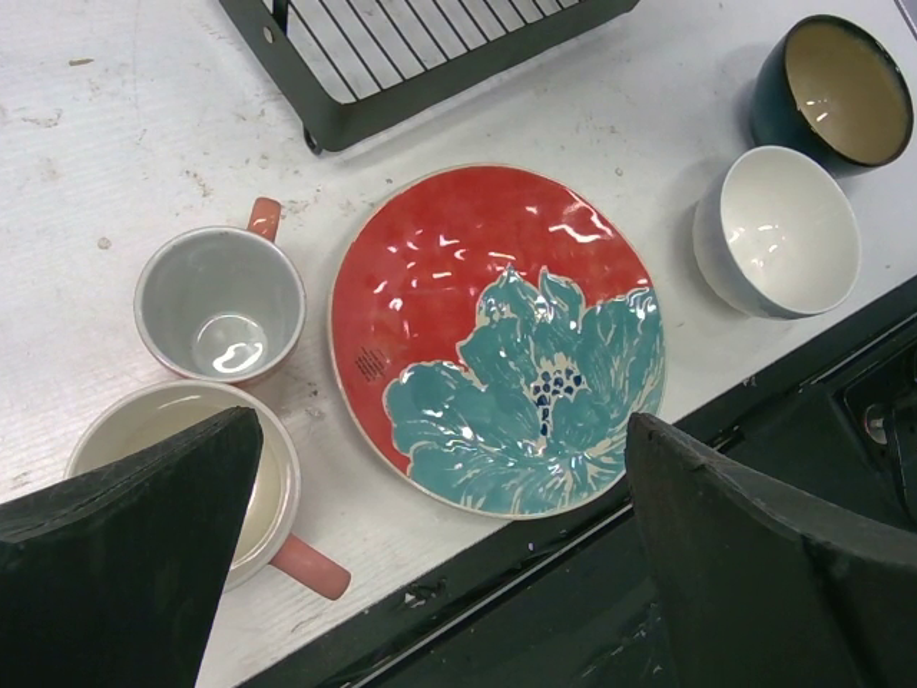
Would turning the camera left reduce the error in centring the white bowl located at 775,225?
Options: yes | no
no
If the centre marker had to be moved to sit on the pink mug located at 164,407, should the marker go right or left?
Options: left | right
left
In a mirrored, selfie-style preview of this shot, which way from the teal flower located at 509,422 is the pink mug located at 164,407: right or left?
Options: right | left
right
